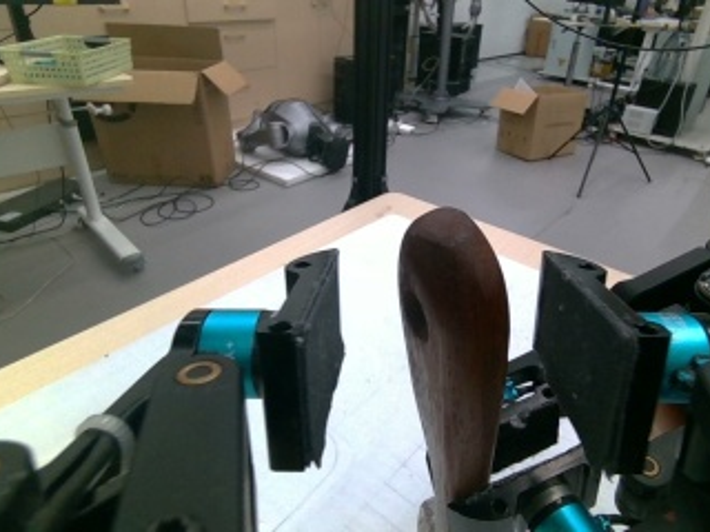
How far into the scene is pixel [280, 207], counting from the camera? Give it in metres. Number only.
2.16

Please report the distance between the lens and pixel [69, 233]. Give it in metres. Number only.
1.92

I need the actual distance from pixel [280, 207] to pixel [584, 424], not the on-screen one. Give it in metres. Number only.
2.13

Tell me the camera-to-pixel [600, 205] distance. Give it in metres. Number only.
2.23

